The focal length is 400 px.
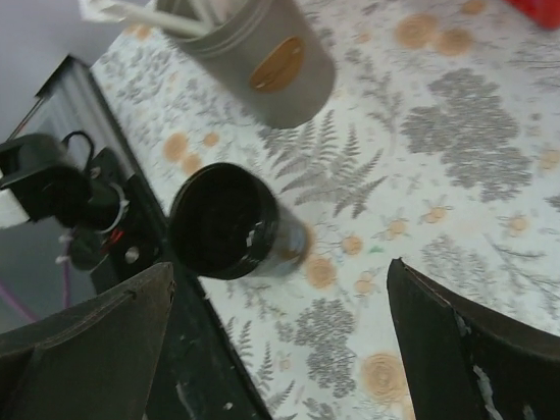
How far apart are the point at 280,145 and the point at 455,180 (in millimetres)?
183

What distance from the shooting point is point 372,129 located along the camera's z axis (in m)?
0.389

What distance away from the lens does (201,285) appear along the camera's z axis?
1.440 feet

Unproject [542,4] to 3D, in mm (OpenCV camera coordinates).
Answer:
(209, -164, 318)

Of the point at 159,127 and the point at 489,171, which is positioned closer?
the point at 489,171

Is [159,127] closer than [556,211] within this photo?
No

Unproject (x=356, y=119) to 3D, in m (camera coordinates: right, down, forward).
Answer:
(0.076, -0.090, 0.400)

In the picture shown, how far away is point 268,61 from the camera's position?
1.105 ft

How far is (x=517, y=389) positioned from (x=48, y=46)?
0.768 meters

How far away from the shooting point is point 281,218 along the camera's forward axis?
0.999ft

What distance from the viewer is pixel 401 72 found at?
39.1 cm

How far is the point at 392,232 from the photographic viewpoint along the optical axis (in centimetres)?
35.5

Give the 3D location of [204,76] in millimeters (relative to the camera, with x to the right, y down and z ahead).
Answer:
(-97, -170, 517)

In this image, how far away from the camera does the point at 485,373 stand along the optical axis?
76mm

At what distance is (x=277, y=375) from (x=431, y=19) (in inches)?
14.65

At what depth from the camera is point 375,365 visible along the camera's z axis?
332 millimetres

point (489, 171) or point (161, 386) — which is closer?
point (489, 171)

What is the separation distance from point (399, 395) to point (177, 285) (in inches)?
10.20

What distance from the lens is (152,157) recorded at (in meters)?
0.522

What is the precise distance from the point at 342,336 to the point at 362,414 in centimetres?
6.4

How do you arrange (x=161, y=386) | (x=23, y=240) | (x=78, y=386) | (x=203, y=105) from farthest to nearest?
(x=23, y=240) → (x=203, y=105) → (x=161, y=386) → (x=78, y=386)

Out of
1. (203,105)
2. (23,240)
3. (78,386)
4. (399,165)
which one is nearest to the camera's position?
(78,386)

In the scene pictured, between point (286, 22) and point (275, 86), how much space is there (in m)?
0.055
